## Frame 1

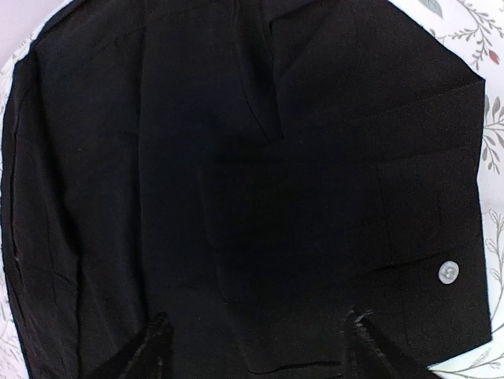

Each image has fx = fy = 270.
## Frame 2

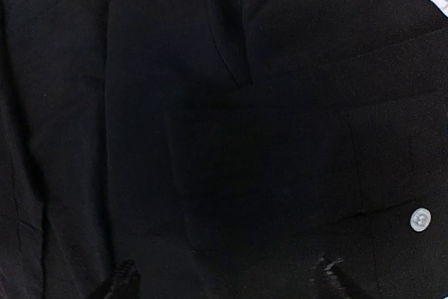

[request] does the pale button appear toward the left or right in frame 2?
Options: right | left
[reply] right
